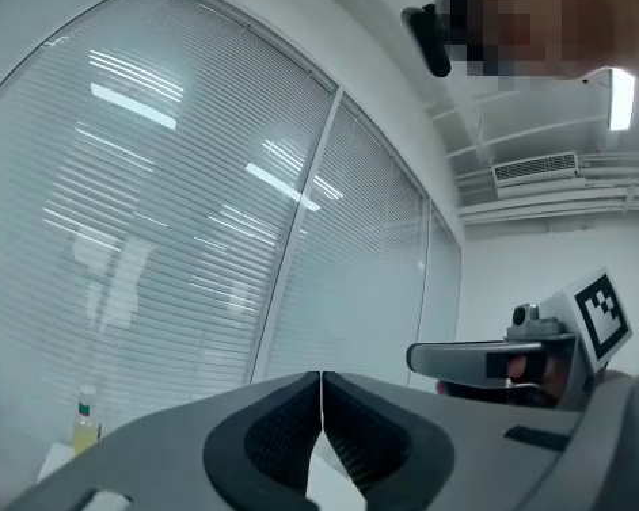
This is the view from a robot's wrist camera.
the spot at (284,277) depth estimate - 62 cm
the spot at (200,189) depth estimate - 51 cm
the spot at (468,316) depth estimate - 188 cm
the spot at (216,292) depth estimate - 52 cm
the spot at (244,290) depth estimate - 57 cm
